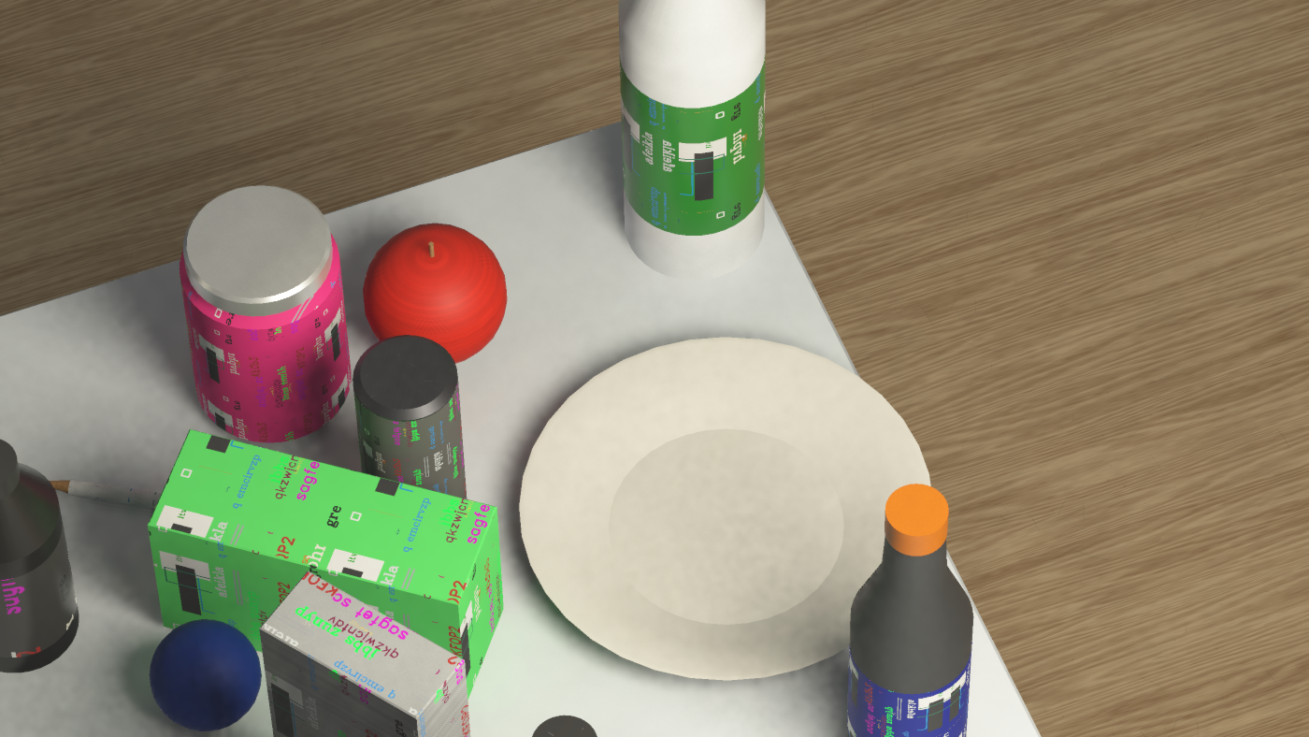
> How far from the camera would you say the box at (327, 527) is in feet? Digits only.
9
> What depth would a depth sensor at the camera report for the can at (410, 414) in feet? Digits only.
9
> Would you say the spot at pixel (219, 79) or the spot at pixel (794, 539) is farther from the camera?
spot at pixel (219, 79)
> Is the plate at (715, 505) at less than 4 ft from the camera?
nope
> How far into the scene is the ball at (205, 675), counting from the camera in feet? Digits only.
9
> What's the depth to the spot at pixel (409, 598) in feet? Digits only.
9
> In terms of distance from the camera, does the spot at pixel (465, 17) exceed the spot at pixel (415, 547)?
yep
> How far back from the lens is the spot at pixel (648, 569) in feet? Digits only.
9
